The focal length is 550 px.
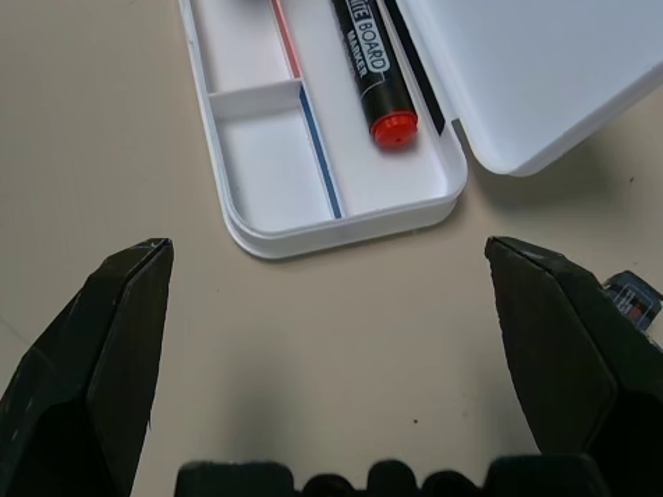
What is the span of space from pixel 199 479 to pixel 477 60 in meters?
0.182

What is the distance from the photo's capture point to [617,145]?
0.733 ft

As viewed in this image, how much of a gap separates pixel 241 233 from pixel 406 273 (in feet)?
0.194

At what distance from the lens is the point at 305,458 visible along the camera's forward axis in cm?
16.9

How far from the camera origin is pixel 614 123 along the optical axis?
22.7 centimetres

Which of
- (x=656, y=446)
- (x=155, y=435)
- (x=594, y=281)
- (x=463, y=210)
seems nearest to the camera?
(x=656, y=446)

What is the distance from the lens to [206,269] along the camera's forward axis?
188 mm

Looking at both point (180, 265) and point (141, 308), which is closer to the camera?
point (141, 308)

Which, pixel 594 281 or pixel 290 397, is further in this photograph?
pixel 290 397

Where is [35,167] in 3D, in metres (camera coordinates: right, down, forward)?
(-0.111, -0.030, 0.196)

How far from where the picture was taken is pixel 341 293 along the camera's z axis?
190 millimetres

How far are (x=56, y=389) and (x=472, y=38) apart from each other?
0.610 ft

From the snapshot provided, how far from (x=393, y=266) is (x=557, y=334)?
0.332ft

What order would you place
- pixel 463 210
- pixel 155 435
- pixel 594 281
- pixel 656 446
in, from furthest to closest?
pixel 463 210, pixel 155 435, pixel 594 281, pixel 656 446

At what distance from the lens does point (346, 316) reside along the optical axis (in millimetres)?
187

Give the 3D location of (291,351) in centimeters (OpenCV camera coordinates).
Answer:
(-1.3, 3.4, 18.1)

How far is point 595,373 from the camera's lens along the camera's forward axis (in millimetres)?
85

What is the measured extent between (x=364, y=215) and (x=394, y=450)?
76mm

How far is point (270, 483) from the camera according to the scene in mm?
63

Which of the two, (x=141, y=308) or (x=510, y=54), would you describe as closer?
(x=141, y=308)

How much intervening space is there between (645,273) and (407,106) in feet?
0.338

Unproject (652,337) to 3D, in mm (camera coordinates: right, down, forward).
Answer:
(108, 30, 194)

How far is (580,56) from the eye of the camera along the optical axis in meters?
0.169
